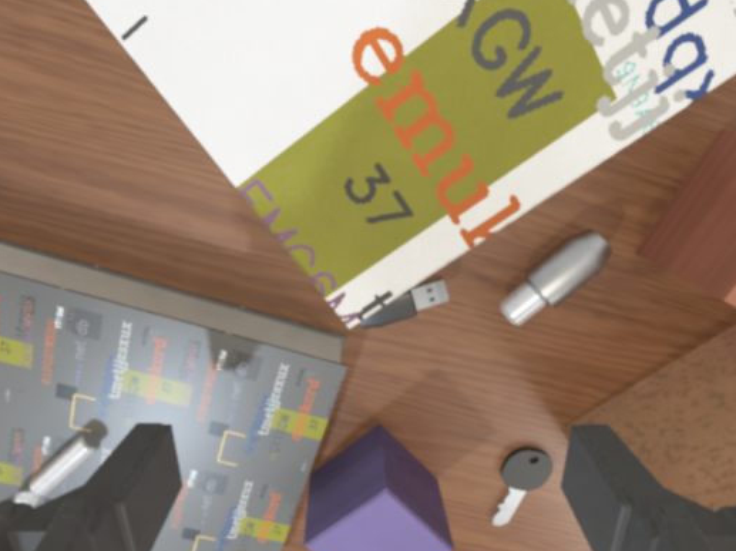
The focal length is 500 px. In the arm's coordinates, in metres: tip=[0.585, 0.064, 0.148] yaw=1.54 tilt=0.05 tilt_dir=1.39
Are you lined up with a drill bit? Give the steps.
Drill bit: pixel (60, 469)
Where the gripper would land: (363, 360)
Gap right in the picture ≈ -0.103 m
Gap up in the picture ≈ -0.023 m
Picture right, in the arm's axes = (cos(yaw), sin(yaw)) = (cos(1.54), sin(1.54)) = (0.031, 1.000)
Picture up, in the arm's axes = (-sin(yaw), cos(yaw)) = (-1.000, 0.031)
Move = gap right · picture right + gap up · picture up = -0.103 · (0.031, 1.000) + (-0.023) · (-1.000, 0.031) = (0.020, -0.104) m
Target = tip + move = (0.585, 0.064) + (0.020, -0.104) = (0.605, -0.040) m
Length of the move = √(0.020² + (-0.104)²) = 0.106 m
Lined up (within 0.02 m)? 0.106 ≥ 0.02, so no
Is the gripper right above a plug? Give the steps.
Plug: pixel (409, 303)
Where the gripper would land: (363, 360)
Gap right in the picture ≈ 0.015 m
Gap up in the picture ≈ 0.028 m
Picture right, in the arm's axes = (cos(yaw), sin(yaw)) = (cos(1.54), sin(1.54)) = (0.031, 1.000)
Picture up, in the arm's axes = (-sin(yaw), cos(yaw)) = (-1.000, 0.031)
Move = gap right · picture right + gap up · picture up = 0.015 · (0.031, 1.000) + 0.028 · (-1.000, 0.031) = (-0.028, 0.016) m
Target = tip + move = (0.585, 0.064) + (-0.028, 0.016) = (0.557, 0.080) m
Length of the move = √((-0.028)² + 0.016²) = 0.032 m
Lined up (within 0.02 m)? 0.032 ≥ 0.02, so no
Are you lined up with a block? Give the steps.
Block: pixel (376, 514)
Where the gripper would land: (363, 360)
Gap right in the picture ≈ 0.003 m
Gap up in the picture ≈ -0.039 m
Picture right, in the arm's axes = (cos(yaw), sin(yaw)) = (cos(1.54), sin(1.54)) = (0.031, 1.000)
Picture up, in the arm's axes = (-sin(yaw), cos(yaw)) = (-1.000, 0.031)
Move = gap right · picture right + gap up · picture up = 0.003 · (0.031, 1.000) + (-0.039) · (-1.000, 0.031) = (0.039, 0.002) m
Target = tip + move = (0.585, 0.064) + (0.039, 0.002) = (0.624, 0.066) m
Length of the move = √(0.039² + 0.002²) = 0.039 m
Lined up (within 0.02 m)? 0.039 ≥ 0.02, so no
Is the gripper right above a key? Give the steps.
Key: pixel (521, 479)
Where the gripper would land: (363, 360)
Gap right in the picture ≈ 0.068 m
Gap up in the picture ≈ -0.057 m
Picture right, in the arm's axes = (cos(yaw), sin(yaw)) = (cos(1.54), sin(1.54)) = (0.031, 1.000)
Picture up, in the arm's axes = (-sin(yaw), cos(yaw)) = (-1.000, 0.031)
Move = gap right · picture right + gap up · picture up = 0.068 · (0.031, 1.000) + (-0.057) · (-1.000, 0.031) = (0.059, 0.066) m
Target = tip + move = (0.585, 0.064) + (0.059, 0.066) = (0.644, 0.130) m
Length of the move = √(0.059² + 0.066²) = 0.089 m
Lined up (within 0.02 m)? 0.089 ≥ 0.02, so no
